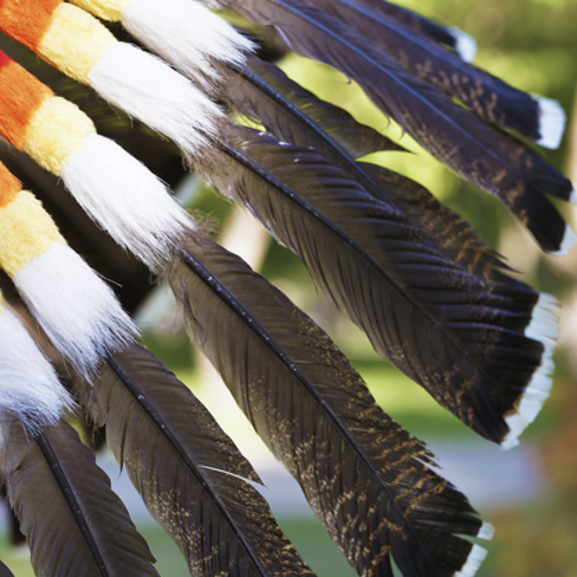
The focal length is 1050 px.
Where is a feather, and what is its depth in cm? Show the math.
Position in the image: (391, 280)
Opposite edges: (230, 133), (522, 391)
Span in pixels = sqrt((522 - 230)^2 + (391 - 133)^2) = 390 px
Actual span: about 16.9 cm
Depth = focal length * actual span / span in pixels = 1050 * 16.9 / 390 = 45.5 cm
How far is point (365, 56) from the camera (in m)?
0.498
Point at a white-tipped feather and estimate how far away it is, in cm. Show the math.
Position in the image: (543, 372)
Opposite edges: (518, 444), (554, 297)
Span in pixels = sqrt((554 - 518)^2 + (444 - 297)^2) = 151 px
Actual span: about 6.5 cm
Depth = focal length * actual span / span in pixels = 1050 * 6.5 / 151 = 45.2 cm
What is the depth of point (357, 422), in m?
0.440
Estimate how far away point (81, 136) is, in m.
0.427
